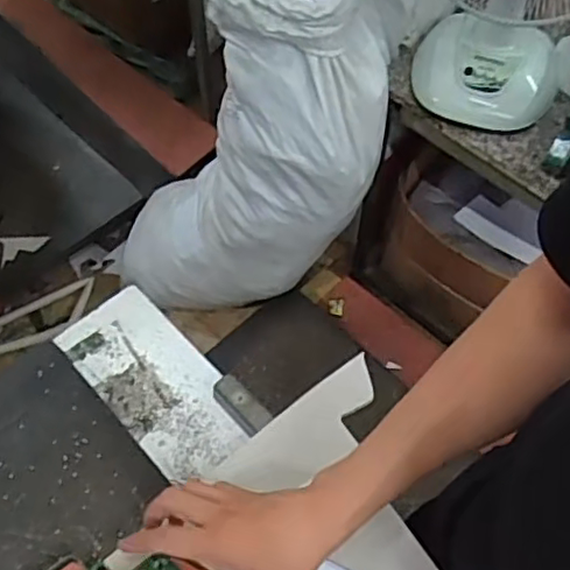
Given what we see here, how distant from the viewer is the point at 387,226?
1806 millimetres

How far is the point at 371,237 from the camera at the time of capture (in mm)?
1839

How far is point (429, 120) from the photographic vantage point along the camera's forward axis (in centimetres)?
124.4

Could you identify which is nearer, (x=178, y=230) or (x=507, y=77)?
(x=507, y=77)

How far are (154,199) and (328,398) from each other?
121.9 centimetres

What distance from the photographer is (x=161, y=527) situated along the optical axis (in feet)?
1.740

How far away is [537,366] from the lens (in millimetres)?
460

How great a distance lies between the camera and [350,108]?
1.246 metres

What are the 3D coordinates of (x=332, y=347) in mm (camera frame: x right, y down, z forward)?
(105, 140, 1544)

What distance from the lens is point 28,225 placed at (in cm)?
180.1

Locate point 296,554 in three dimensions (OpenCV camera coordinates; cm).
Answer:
(0.8, 19.6, 50.3)

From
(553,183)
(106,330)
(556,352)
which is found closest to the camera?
(556,352)

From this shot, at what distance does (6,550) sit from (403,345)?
1.177 m

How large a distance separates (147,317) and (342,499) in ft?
1.069

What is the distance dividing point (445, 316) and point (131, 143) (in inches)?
38.71

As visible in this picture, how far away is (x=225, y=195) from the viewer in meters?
1.424

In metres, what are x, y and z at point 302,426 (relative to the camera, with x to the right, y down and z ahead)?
(0.016, 0.133, 0.649)

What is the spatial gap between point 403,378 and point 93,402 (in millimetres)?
1054

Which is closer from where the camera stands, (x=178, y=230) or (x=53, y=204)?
(x=178, y=230)

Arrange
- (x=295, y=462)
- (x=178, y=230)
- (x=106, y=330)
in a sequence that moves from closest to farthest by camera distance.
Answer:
(x=295, y=462) < (x=106, y=330) < (x=178, y=230)

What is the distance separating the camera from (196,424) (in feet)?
2.218

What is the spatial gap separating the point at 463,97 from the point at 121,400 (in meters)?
0.837

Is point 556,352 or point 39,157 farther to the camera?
point 39,157
